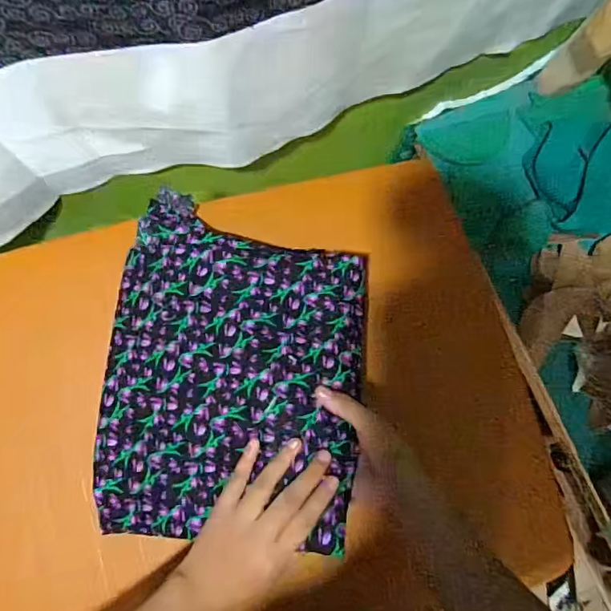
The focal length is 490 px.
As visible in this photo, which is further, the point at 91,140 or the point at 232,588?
the point at 91,140

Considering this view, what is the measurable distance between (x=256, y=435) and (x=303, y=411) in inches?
1.71

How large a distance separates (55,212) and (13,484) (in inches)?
14.98

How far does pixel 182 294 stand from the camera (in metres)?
0.45

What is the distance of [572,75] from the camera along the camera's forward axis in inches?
25.64

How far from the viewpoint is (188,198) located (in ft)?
1.68

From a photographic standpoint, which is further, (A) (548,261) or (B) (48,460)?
(B) (48,460)

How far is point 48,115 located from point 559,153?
61.9 cm

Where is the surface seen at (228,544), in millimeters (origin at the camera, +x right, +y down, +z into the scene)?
(-59, 184, 379)

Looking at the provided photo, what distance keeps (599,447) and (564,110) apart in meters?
0.45

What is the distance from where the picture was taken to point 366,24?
49.7cm

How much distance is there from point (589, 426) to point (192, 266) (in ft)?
1.76

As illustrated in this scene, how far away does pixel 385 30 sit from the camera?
1.718 ft

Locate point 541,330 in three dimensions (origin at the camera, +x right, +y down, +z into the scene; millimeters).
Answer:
(308, 33, 644)

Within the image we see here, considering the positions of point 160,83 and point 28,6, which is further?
point 160,83

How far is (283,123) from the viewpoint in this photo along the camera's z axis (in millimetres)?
585

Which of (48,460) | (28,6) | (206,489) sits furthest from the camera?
(48,460)

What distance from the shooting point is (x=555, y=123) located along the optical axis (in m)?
0.68

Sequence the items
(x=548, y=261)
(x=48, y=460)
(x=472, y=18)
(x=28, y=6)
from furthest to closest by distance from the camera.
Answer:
(x=48, y=460)
(x=548, y=261)
(x=472, y=18)
(x=28, y=6)

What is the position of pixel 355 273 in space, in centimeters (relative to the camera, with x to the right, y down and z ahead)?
(4.7, -3.0, 46.2)

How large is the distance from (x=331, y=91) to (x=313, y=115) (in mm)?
38

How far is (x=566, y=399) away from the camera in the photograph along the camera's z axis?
63.8 centimetres

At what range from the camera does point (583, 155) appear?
2.176ft
